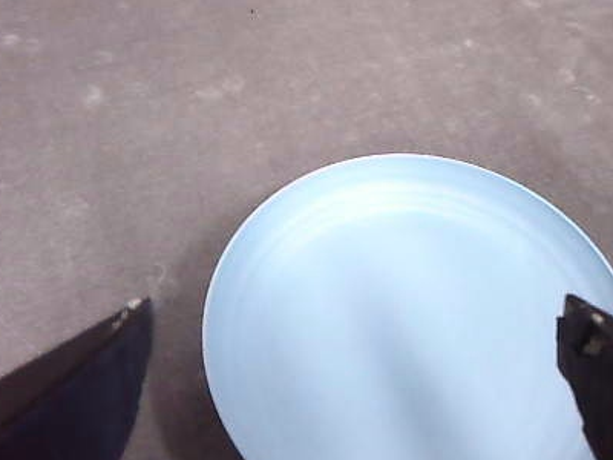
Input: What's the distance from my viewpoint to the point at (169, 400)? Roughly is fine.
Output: 322 mm.
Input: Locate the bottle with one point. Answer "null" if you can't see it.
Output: null
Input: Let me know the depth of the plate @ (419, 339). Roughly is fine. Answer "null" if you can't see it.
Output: 336 mm.
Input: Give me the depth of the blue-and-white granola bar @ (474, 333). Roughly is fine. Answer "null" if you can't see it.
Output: null
